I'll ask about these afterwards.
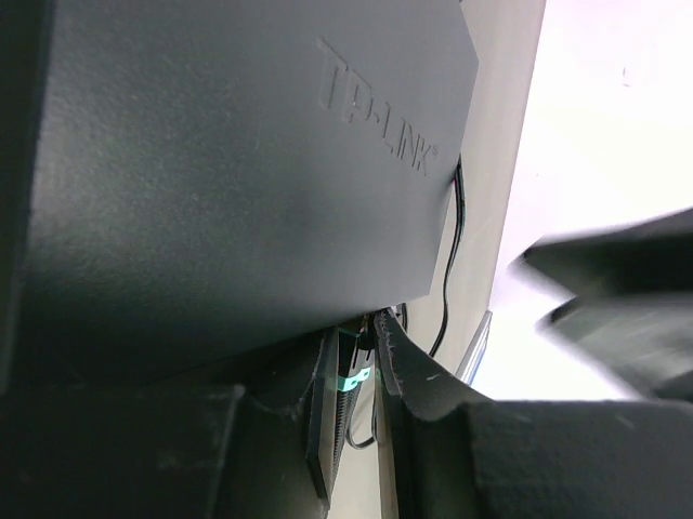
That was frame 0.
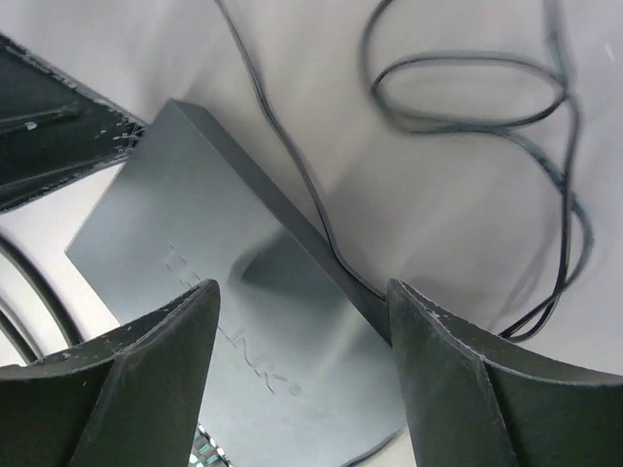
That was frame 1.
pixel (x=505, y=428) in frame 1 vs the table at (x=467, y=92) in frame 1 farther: table at (x=467, y=92) in frame 1
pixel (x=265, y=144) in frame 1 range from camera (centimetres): 17.0
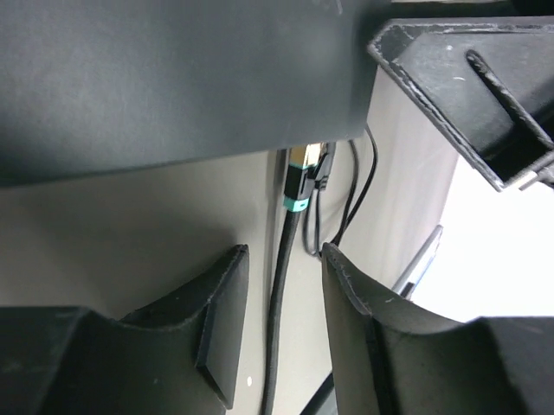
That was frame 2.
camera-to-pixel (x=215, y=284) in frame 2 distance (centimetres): 9.7
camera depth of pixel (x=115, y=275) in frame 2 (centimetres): 10.2
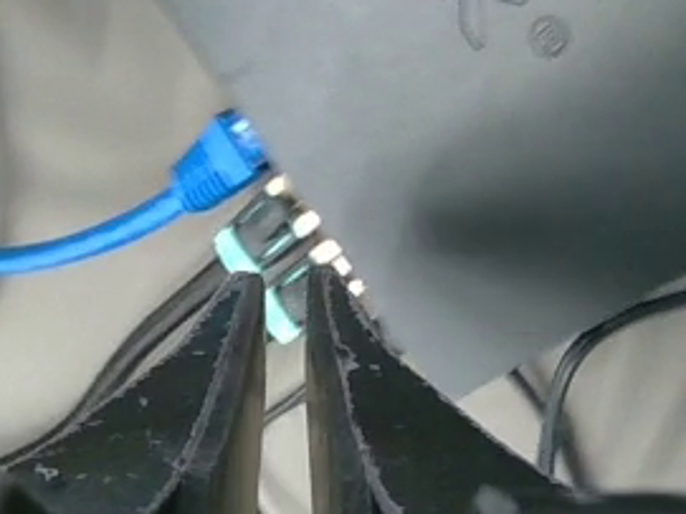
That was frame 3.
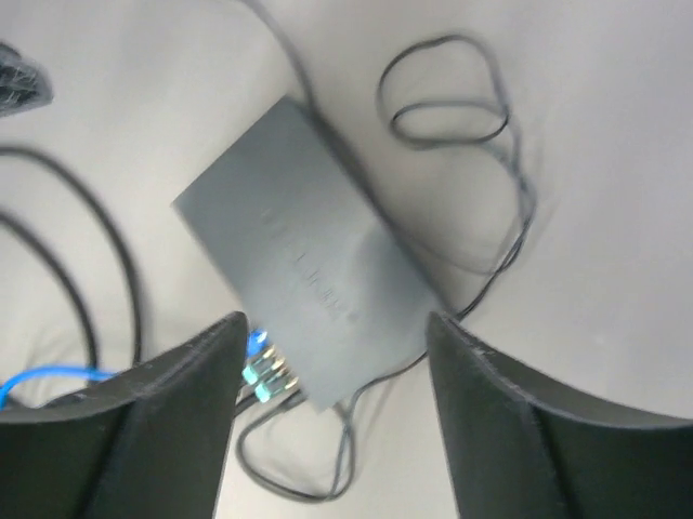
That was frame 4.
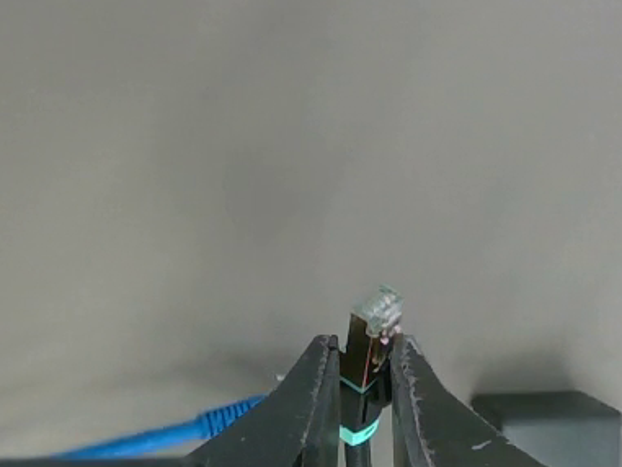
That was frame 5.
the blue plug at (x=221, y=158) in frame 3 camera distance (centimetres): 18.5
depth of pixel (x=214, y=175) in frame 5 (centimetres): 20.8
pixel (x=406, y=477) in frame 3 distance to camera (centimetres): 7.8
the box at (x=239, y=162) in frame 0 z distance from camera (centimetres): 6.7
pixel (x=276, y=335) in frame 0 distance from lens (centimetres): 9.0
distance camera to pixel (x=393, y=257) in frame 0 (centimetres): 14.2
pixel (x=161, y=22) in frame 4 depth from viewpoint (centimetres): 27.7
